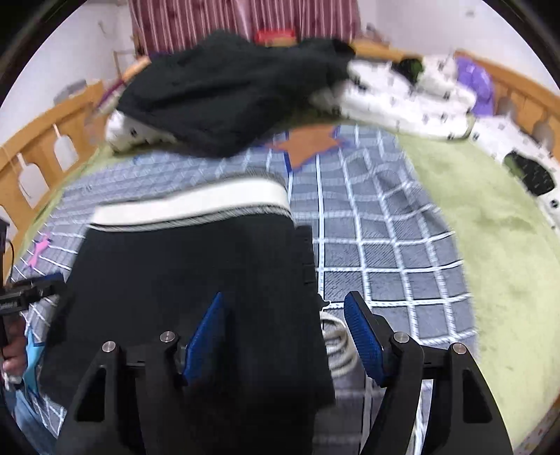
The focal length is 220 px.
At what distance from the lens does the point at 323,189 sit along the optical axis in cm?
29.3

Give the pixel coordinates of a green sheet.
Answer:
(490, 227)

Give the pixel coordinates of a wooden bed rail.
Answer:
[35, 150]

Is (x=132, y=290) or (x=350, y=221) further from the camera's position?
(x=350, y=221)

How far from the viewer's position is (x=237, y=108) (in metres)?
0.339

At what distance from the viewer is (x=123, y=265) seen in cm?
17.6

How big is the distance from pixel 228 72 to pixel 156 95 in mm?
183

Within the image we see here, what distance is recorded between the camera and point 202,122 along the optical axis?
13.80 inches

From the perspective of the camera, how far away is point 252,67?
0.320 m

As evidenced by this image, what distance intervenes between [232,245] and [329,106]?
0.495 metres

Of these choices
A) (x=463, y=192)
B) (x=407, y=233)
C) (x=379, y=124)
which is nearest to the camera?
(x=407, y=233)

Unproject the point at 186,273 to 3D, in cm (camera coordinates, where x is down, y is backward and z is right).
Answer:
(2.8, -15.9, -7.8)

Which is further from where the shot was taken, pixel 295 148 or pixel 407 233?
pixel 295 148

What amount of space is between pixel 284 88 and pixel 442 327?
43.9 cm

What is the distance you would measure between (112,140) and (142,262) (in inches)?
25.36

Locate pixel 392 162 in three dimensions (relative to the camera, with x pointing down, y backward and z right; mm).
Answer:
(-115, -284, 164)

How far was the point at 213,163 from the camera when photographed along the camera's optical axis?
0.373 m

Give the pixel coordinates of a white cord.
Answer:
(336, 347)

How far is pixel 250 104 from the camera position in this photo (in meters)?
0.338

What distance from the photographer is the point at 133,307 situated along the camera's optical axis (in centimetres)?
14.7
